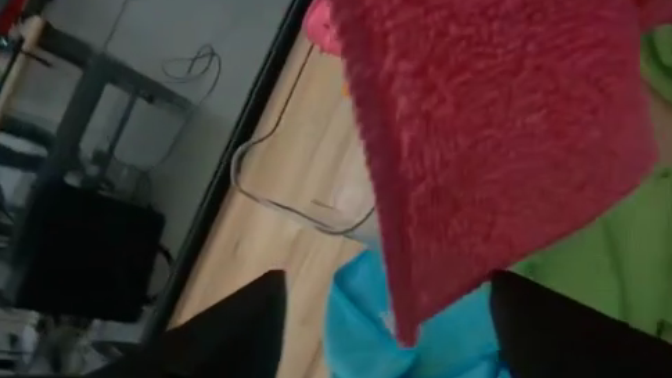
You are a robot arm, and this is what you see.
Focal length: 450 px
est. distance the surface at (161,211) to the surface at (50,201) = 0.6 m
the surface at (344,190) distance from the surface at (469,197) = 0.3 m
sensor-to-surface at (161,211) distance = 2.5 m
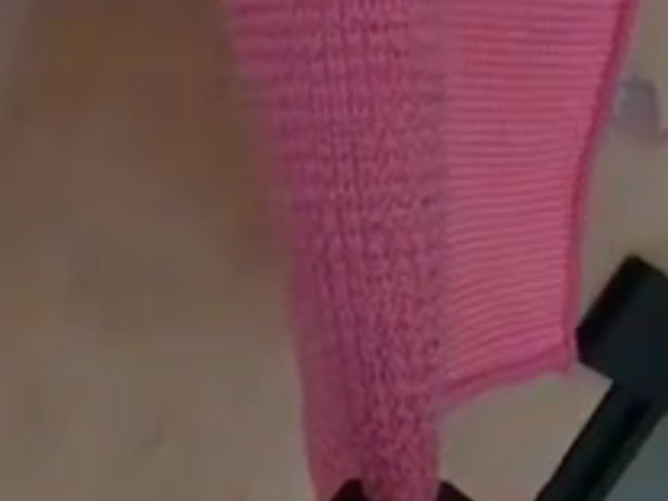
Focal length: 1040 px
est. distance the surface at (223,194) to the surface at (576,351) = 0.1 m
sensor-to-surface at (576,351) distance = 0.2 m
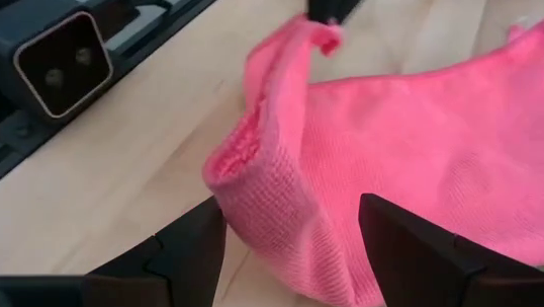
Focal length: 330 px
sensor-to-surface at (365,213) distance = 0.1 m
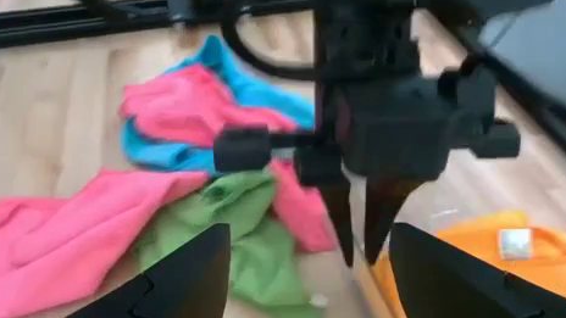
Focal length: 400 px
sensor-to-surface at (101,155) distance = 0.5 m
